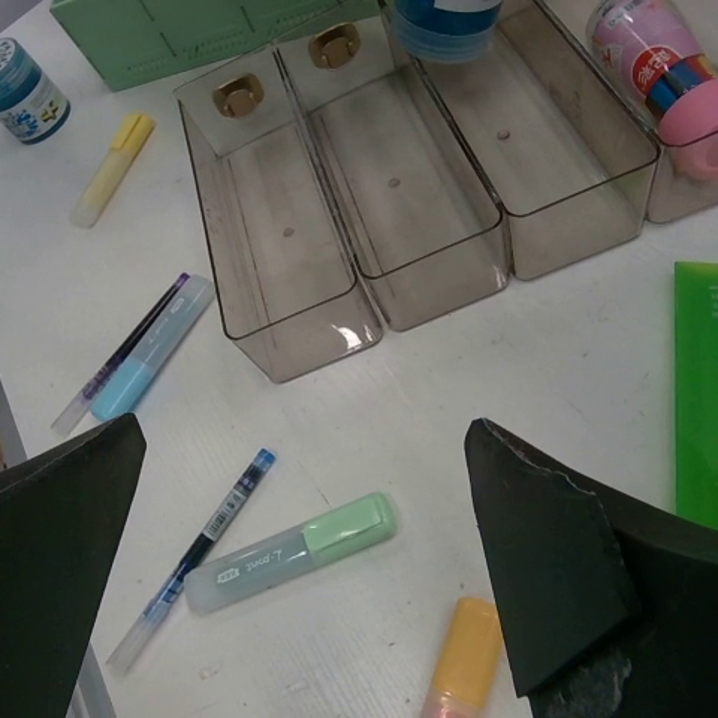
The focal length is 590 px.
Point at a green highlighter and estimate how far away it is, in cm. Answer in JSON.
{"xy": [290, 555], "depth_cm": 29.9}
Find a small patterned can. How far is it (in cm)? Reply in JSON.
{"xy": [14, 87], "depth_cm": 53.6}
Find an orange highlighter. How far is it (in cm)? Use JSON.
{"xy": [462, 658], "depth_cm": 25.1}
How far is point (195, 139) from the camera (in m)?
0.42
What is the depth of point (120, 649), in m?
0.32
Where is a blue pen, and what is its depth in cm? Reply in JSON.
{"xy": [196, 546], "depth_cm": 32.6}
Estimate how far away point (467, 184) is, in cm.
37.5
